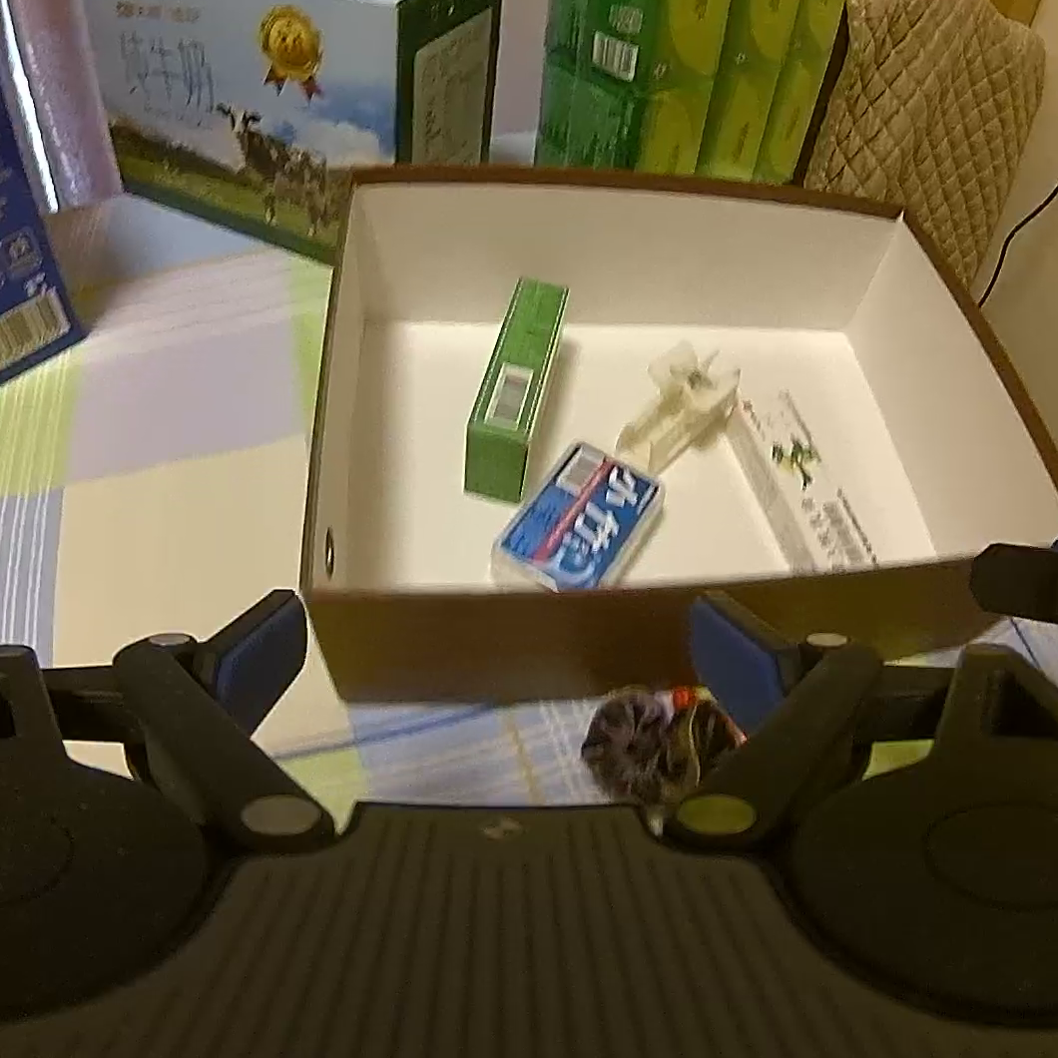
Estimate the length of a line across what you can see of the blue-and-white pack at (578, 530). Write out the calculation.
Real span ≈ 5.6 cm
Endpoints: (529, 500), (630, 561)
Apparent span = √((630 - 529)² + (561 - 500)²) = 118 px
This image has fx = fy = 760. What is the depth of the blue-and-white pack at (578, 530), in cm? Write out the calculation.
Distance = focal length × real span / apparent span = 760 × 5.6 / 118 = 36.1 cm
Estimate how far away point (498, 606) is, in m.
0.234
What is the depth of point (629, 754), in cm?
29.5
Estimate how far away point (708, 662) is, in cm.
12.5
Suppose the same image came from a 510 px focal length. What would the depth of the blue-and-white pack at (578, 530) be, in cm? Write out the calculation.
Distance = focal length × real span / apparent span = 510 × 5.6 / 118 = 24.2 cm
